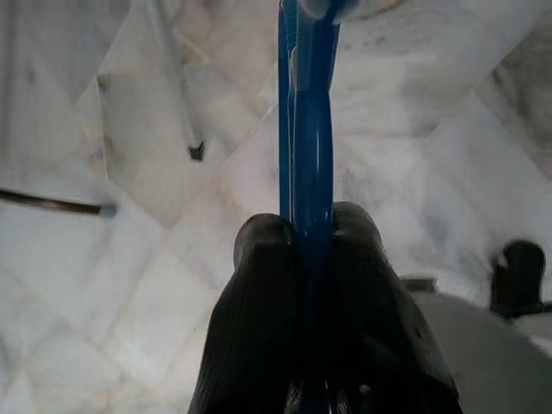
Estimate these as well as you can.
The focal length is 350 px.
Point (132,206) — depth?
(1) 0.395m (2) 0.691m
2
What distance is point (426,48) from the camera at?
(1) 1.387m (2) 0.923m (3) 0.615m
3
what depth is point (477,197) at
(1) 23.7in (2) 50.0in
1
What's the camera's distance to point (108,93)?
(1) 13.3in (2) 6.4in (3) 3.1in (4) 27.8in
4
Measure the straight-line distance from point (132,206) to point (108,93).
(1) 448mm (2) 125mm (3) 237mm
3
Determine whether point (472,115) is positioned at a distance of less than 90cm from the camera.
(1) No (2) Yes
2
